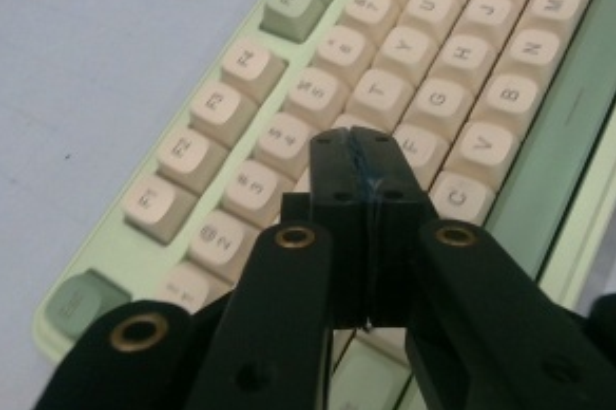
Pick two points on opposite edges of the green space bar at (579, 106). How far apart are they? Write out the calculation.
True size ≈ 1.8 cm
Endpoints: (548, 92), (604, 118)
Apparent size = sqrt((604 - 548)^2 + (118 - 92)^2) = 62 px
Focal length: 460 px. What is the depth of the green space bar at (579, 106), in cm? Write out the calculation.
Depth = focal length * true size / apparent size = 460 * 1.8 / 62 = 13.4 cm
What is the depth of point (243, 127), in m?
0.156
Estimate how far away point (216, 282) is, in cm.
13.5
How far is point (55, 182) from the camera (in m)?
0.205
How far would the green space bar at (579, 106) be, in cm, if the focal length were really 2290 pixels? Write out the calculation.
Depth = focal length * true size / apparent size = 2290 * 1.8 / 62 = 66.5 cm
